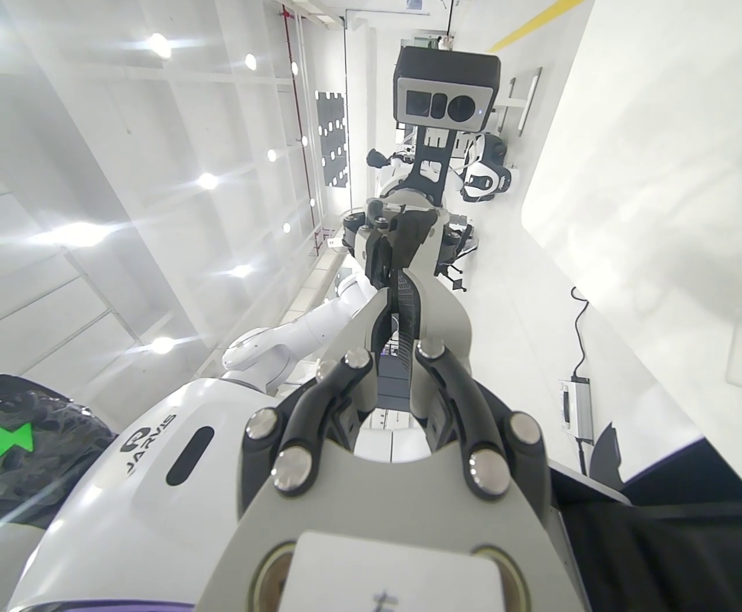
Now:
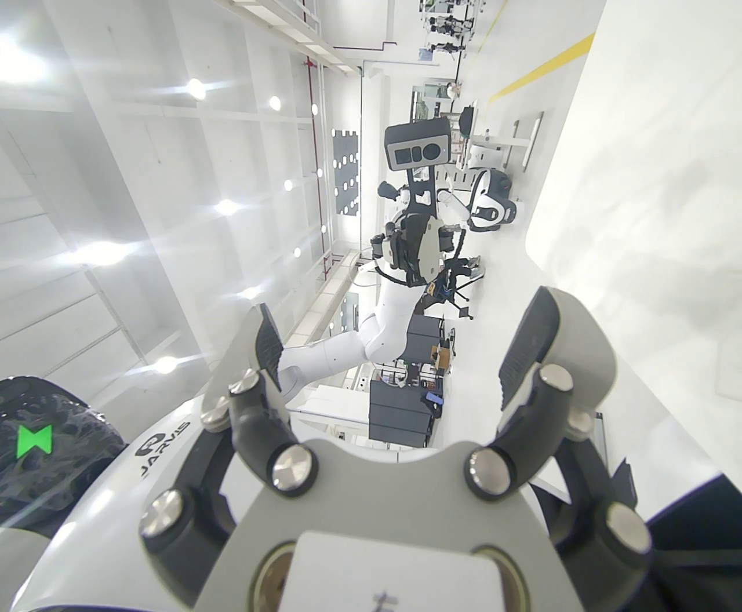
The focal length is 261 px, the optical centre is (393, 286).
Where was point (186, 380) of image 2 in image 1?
[185, 360]
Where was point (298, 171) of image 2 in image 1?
[282, 139]
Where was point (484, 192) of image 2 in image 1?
[478, 159]
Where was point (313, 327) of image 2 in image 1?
[308, 303]
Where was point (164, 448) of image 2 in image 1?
[150, 443]
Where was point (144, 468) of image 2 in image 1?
[129, 464]
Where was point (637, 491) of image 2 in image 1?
[621, 453]
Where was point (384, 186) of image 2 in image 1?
[373, 155]
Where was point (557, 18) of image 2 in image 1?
out of view
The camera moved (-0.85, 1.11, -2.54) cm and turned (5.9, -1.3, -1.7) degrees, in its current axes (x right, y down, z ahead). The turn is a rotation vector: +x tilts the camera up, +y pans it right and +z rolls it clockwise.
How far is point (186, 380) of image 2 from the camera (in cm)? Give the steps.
Match in image 1: (185, 360)
Lens distortion: small
With the camera's turn undone = (185, 360) rotated by (-5.9, 1.3, 1.7) degrees = (185, 382)
Disparity in y = 382 - 380 = 2 px, too small to triangulate
Depth by eye ≈ 464.9 cm
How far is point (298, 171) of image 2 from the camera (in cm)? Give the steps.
Match in image 1: (282, 139)
Lens distortion: small
With the camera's turn undone = (282, 139) rotated by (-5.9, 1.3, 1.7) degrees = (298, 171)
Disparity in x = 298 - 298 = 0 px, too small to triangulate
Depth by eye ≈ 670.2 cm
